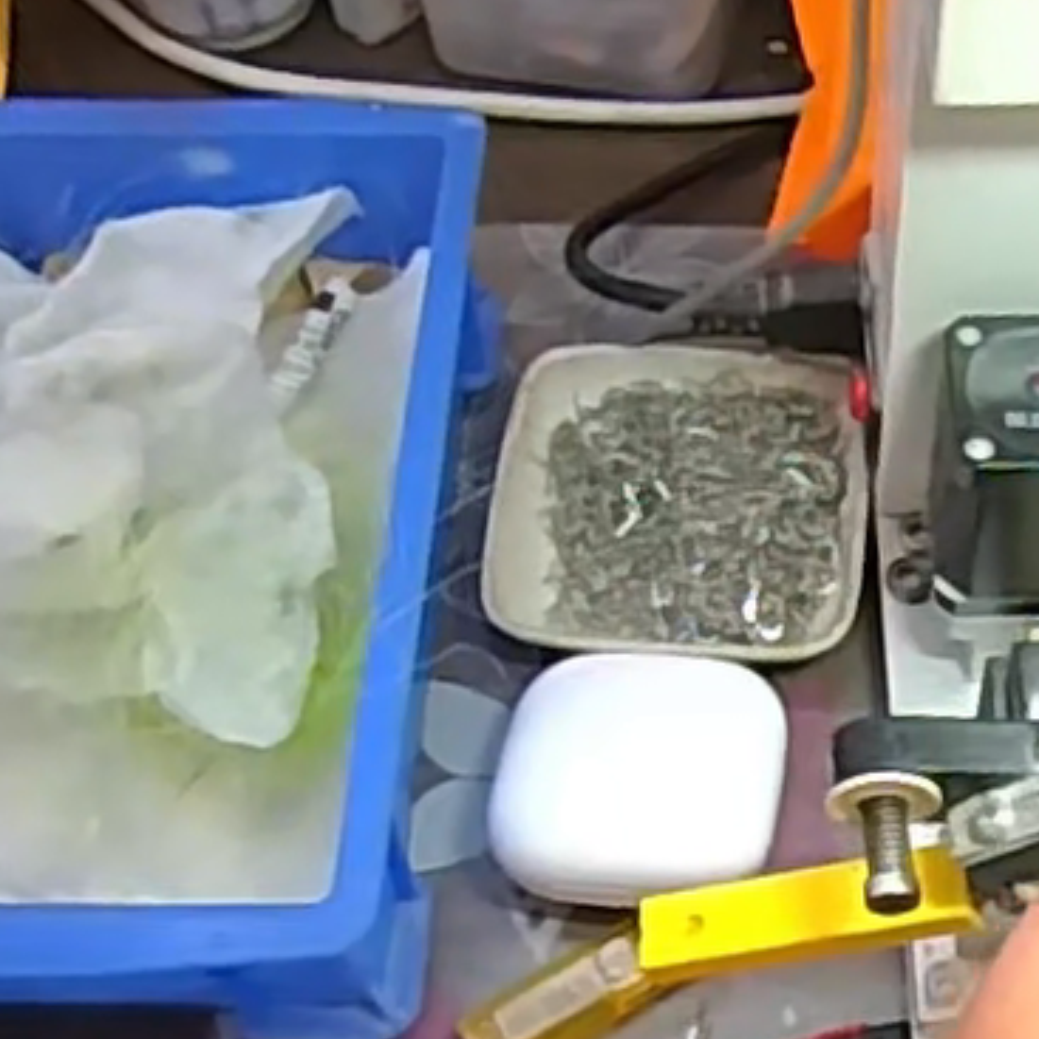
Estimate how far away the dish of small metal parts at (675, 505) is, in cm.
47.5
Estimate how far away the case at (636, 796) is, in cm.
42.8
